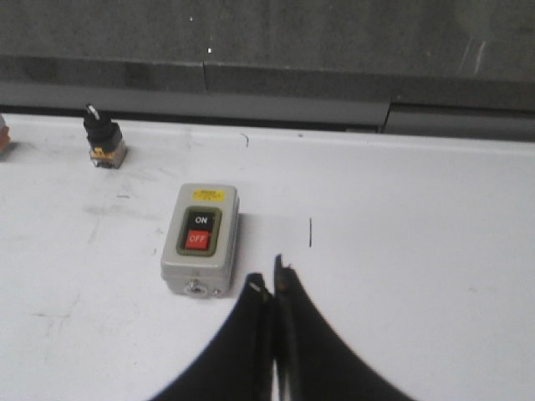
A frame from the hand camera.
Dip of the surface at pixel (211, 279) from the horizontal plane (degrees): 87
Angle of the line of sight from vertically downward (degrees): 41
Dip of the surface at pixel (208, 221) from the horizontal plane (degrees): 1
